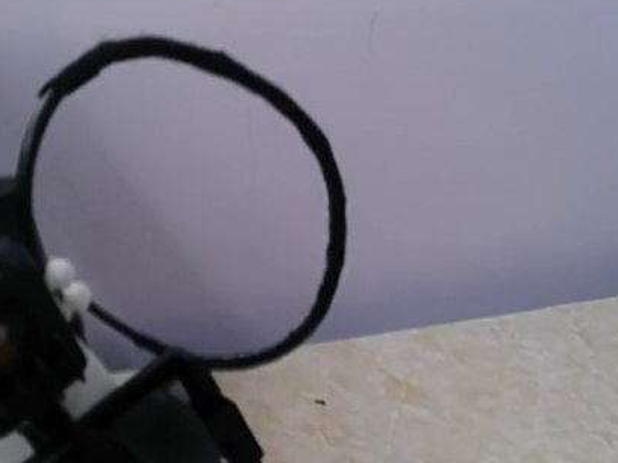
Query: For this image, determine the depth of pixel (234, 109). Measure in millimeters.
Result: 691
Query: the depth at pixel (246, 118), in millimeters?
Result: 698
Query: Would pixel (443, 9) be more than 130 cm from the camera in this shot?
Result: Nope.
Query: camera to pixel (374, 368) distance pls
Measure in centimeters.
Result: 72.0
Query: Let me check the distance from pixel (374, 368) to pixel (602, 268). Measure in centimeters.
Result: 31.5
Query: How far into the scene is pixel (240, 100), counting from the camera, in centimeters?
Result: 68.9
